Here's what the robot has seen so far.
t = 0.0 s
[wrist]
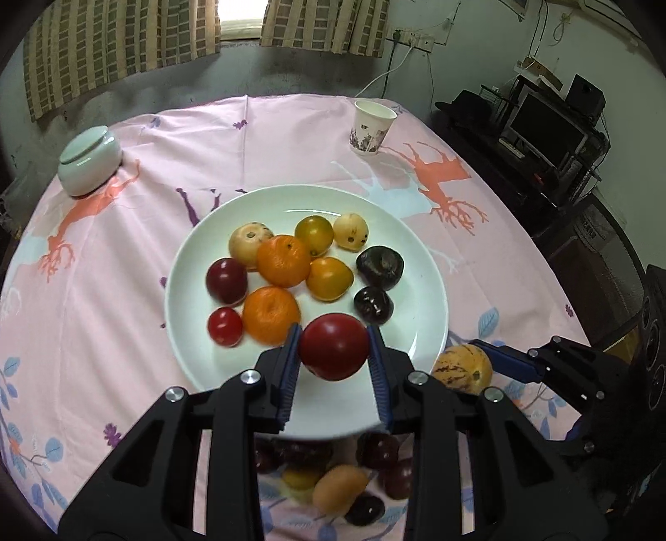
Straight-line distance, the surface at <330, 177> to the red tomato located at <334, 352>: 31 centimeters.
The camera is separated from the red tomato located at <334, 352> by 10 centimeters.
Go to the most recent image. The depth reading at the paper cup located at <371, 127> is 37 centimeters.
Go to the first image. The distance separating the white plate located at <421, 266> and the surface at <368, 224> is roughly 8 centimeters.
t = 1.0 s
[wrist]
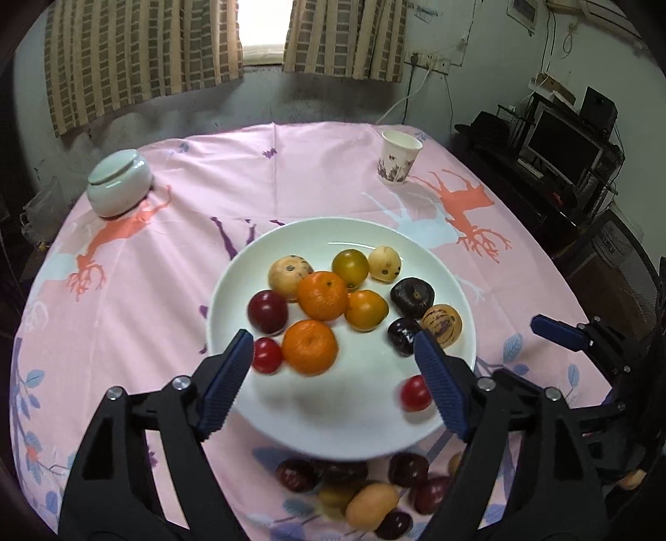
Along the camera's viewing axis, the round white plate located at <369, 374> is 22 centimeters out.
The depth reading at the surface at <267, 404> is 19 centimeters.
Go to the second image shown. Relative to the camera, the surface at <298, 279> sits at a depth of 24 centimeters.
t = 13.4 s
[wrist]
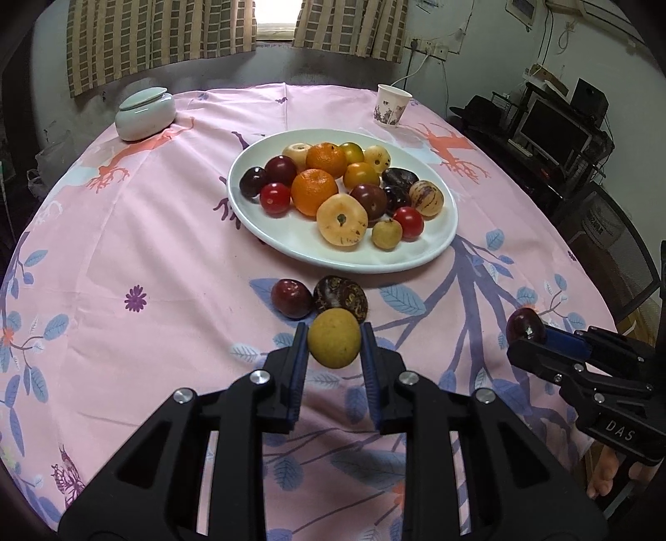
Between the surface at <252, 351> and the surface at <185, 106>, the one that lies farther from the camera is the surface at <185, 106>.
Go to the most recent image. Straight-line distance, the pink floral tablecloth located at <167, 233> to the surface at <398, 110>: 46 centimeters.
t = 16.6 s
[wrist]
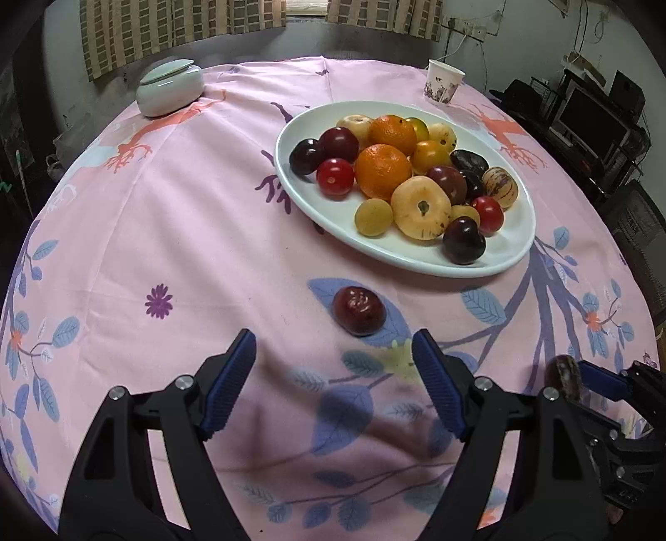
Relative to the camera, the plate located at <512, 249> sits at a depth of 17 centimeters.
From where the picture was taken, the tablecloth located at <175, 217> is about 19 centimeters away.
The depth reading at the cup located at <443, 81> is 34 centimeters.
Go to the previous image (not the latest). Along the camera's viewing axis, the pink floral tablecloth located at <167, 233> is 22 centimeters out.
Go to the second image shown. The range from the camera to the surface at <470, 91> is 97 centimeters.
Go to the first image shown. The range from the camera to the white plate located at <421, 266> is 26 centimeters.
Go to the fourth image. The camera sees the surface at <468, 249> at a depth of 16 centimeters.
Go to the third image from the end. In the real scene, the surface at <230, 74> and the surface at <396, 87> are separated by 71 centimeters, point to point.
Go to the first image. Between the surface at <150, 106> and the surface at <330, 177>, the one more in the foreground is the surface at <330, 177>.
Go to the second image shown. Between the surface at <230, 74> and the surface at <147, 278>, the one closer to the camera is the surface at <147, 278>.
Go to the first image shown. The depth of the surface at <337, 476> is 13 centimeters.
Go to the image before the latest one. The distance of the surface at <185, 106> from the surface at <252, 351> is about 61 centimeters.
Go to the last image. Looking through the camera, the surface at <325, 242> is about 19 centimeters away.
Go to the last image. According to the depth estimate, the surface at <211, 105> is 33 centimeters from the camera.
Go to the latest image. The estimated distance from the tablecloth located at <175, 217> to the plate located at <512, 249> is 29 centimeters.
